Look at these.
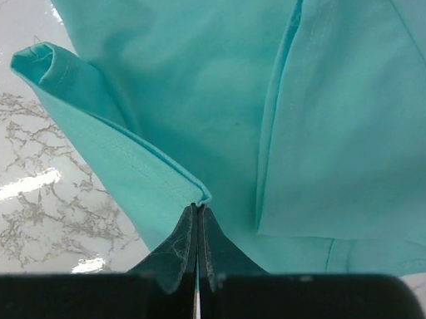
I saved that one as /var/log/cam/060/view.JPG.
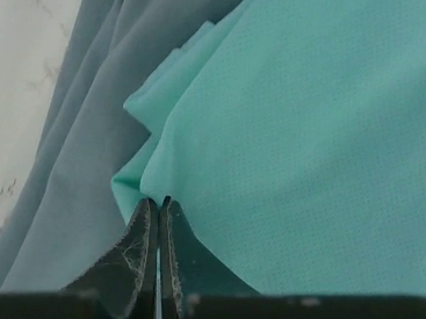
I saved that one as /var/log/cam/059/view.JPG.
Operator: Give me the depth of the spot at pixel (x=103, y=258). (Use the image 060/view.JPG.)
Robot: 283 millimeters
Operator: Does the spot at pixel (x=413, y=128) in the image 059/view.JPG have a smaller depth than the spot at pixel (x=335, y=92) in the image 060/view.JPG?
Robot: Yes
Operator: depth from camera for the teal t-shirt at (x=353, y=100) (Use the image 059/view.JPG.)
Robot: 169 millimeters
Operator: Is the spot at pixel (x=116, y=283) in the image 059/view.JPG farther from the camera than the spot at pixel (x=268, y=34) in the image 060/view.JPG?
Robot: No
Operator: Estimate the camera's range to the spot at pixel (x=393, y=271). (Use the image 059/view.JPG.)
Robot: 181 millimeters
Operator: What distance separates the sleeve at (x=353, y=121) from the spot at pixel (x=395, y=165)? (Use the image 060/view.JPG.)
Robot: 41 millimeters
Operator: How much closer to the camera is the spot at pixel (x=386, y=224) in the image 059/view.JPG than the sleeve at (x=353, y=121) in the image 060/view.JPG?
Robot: 30 millimeters
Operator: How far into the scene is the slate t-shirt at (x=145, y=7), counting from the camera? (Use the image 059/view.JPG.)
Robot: 161 millimeters
